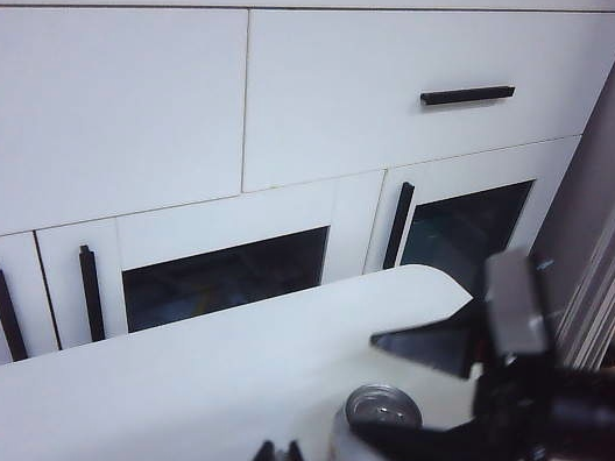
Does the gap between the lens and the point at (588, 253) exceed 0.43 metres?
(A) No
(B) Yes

(B) Yes

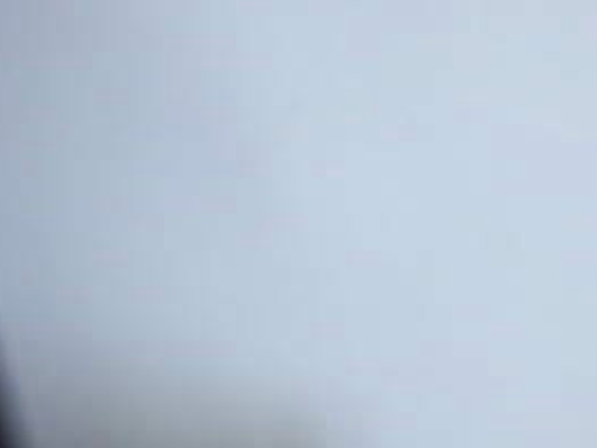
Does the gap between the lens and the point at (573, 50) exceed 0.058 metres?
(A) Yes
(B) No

(A) Yes

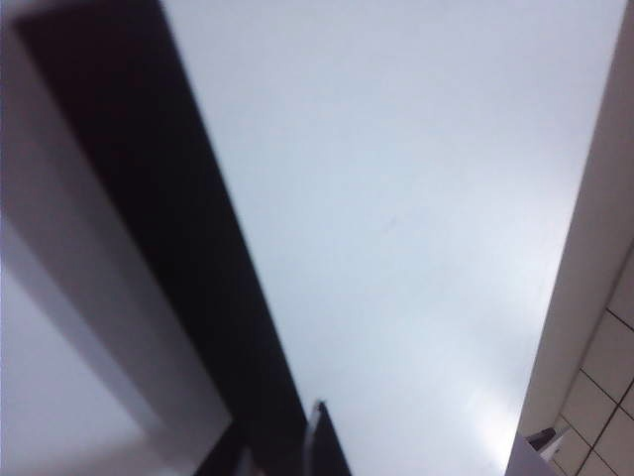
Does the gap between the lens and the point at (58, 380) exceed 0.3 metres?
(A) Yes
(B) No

(B) No

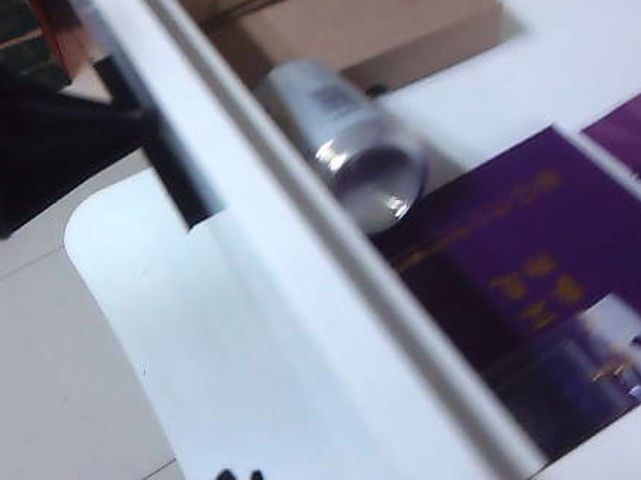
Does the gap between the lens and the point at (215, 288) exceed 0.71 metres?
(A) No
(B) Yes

(A) No

